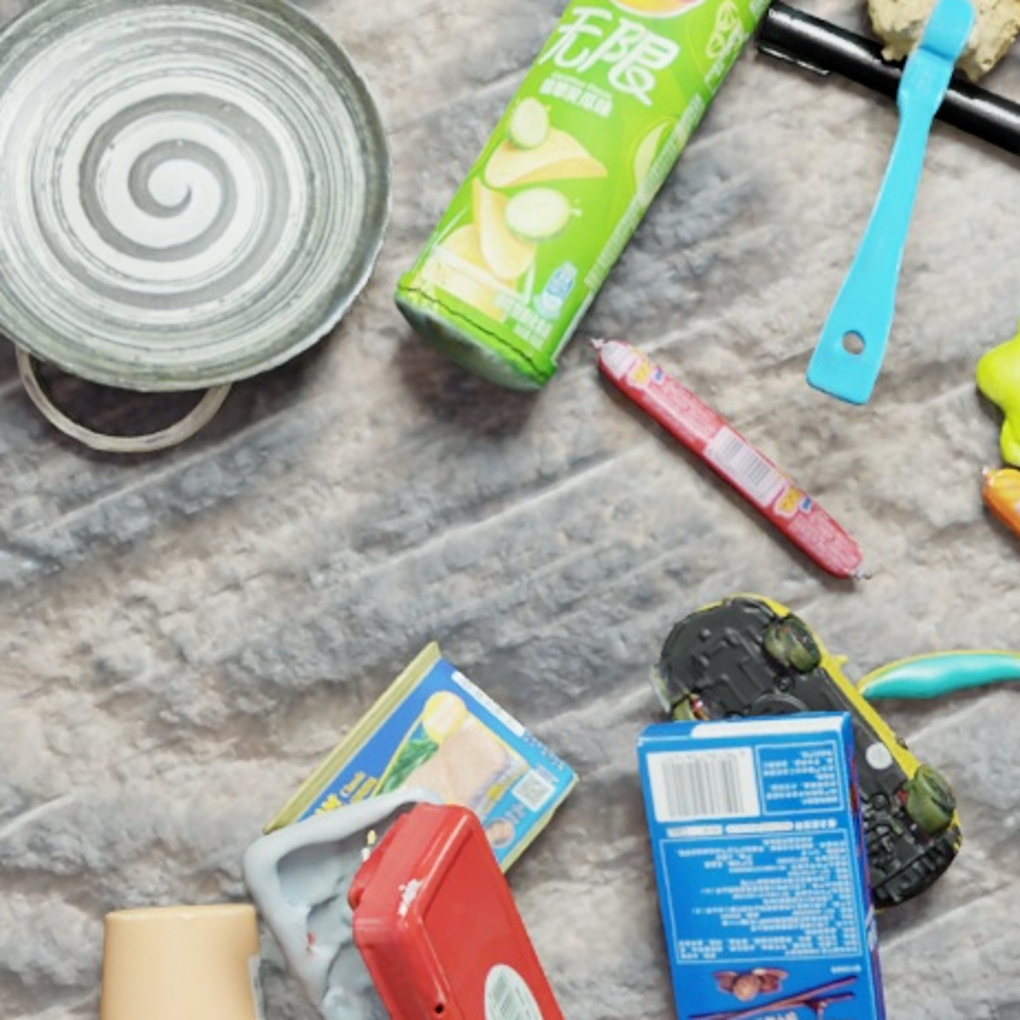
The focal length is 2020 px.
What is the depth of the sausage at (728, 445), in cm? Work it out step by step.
Edges: (598, 340), (859, 570)
Physical span ≈ 14.6 cm
Span in pixels = √((859 − 598)² + (570 − 340)²) = 348 px
Depth = focal length × physical span / span in pixels = 2020 × 14.6 / 348 = 84.7 cm
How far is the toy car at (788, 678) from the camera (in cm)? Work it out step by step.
Edges: (683, 616), (952, 863)
Physical span ≈ 15.2 cm
Span in pixels = √((952 − 683)² + (863 − 616)²) = 365 px
Depth = focal length × physical span / span in pixels = 2020 × 15.2 / 365 = 84.1 cm
